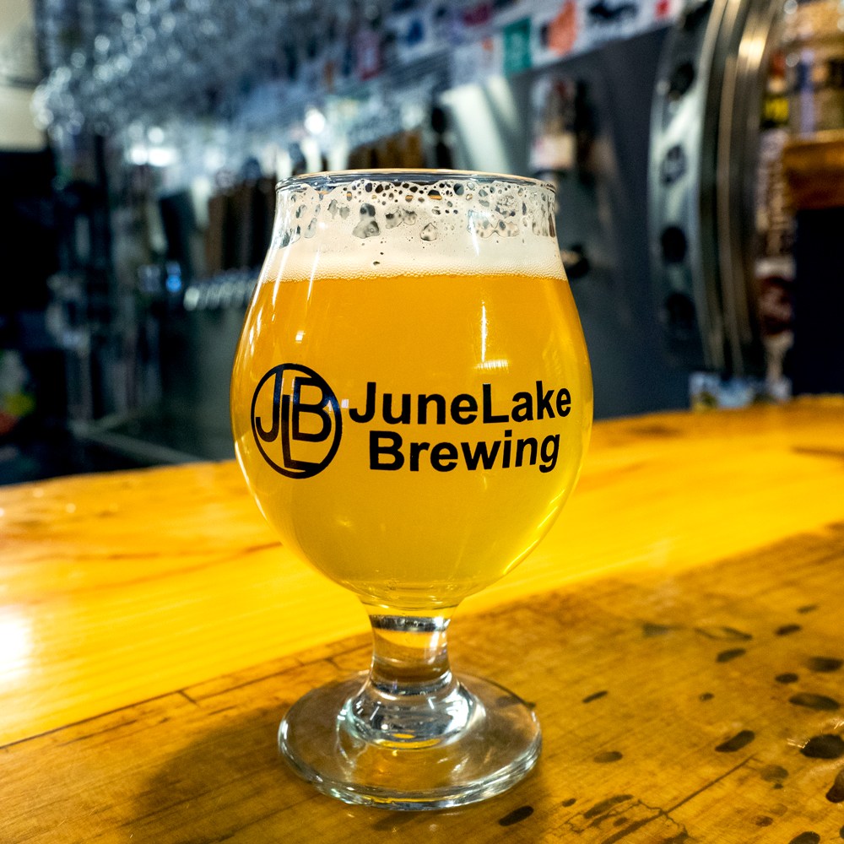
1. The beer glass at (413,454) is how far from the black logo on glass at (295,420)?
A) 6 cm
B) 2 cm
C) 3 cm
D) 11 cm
C
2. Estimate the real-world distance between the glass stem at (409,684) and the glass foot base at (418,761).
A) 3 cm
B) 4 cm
A
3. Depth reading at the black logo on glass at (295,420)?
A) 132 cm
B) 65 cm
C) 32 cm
C
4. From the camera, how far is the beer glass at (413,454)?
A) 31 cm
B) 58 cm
A
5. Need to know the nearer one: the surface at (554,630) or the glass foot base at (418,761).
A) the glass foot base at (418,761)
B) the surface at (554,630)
A
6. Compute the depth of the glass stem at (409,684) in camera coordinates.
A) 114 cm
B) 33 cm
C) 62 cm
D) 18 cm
B
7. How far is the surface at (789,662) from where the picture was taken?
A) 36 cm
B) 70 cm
A
